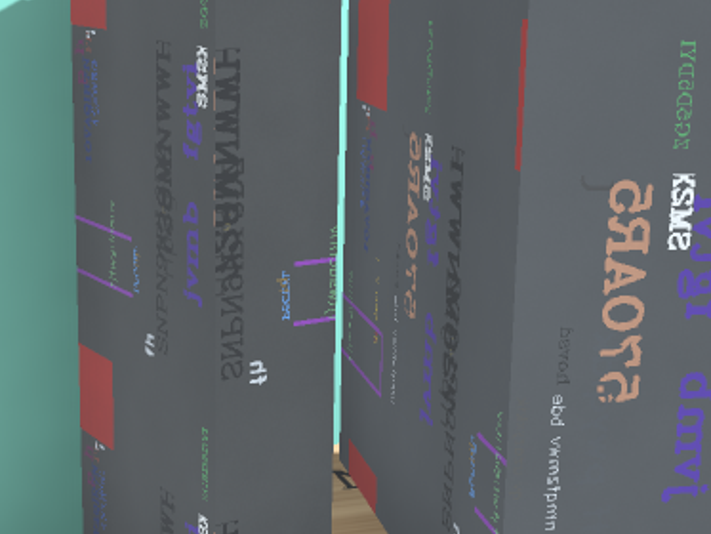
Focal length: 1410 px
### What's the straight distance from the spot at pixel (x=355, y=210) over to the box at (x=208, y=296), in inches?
approximately 5.5 inches

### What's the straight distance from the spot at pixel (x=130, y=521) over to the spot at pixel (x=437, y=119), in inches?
approximately 5.8 inches

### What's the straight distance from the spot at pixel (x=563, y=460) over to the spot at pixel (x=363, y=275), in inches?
approximately 5.8 inches

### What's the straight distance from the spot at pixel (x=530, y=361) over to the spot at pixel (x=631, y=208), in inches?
approximately 1.7 inches

